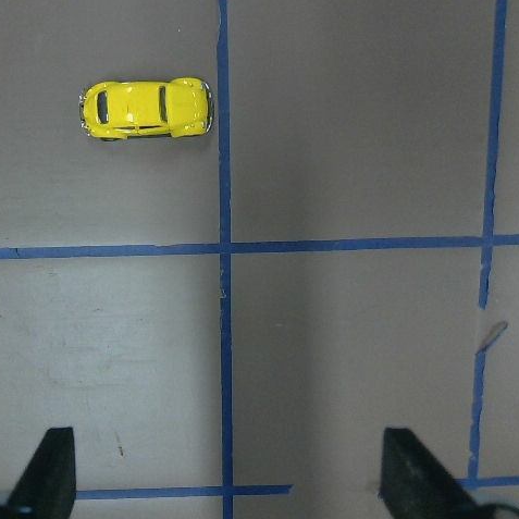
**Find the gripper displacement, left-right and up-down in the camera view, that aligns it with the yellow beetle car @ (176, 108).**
left: 20 mm and up: 155 mm

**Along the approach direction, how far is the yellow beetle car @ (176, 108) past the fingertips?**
275 mm

